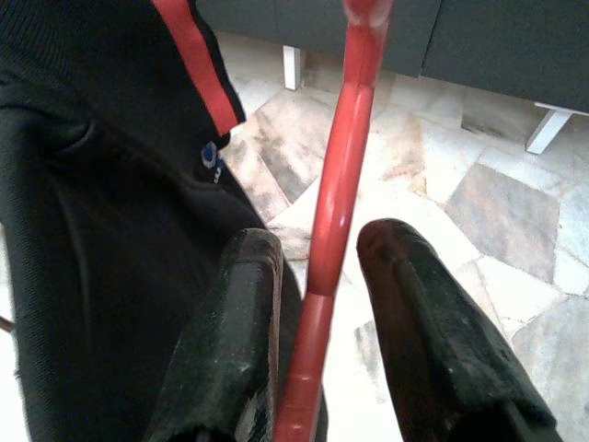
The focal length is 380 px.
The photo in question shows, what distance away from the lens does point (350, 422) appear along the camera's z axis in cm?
70.9

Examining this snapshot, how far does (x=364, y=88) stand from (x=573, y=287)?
0.954 metres

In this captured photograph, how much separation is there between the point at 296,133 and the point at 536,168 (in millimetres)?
654

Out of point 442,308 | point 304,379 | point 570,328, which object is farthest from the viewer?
point 570,328

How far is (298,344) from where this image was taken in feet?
0.354

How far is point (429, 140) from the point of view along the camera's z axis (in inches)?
41.05

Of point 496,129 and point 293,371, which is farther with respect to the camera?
point 496,129

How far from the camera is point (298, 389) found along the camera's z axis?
0.101 meters

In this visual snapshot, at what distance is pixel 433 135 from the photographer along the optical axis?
1050 mm

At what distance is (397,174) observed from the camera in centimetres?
98.9

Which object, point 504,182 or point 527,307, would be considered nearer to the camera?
point 527,307

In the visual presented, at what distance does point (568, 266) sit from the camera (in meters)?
0.852

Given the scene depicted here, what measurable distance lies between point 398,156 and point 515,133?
348mm

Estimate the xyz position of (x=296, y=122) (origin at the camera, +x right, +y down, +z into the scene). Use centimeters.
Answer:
(-0.5, -28.5, 109.5)

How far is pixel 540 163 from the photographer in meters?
0.993

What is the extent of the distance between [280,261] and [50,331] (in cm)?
5.4

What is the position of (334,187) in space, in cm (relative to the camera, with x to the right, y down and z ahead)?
(1.0, -0.9, 10.2)

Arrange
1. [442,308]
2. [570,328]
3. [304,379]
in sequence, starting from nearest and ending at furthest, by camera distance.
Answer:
[442,308]
[304,379]
[570,328]

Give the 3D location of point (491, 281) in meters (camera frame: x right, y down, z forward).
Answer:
(0.439, 0.140, 0.839)

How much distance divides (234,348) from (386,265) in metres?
0.040

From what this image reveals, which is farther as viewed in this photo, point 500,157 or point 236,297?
point 500,157

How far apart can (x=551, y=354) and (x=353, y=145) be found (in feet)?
2.897

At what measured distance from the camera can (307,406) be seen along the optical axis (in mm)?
99
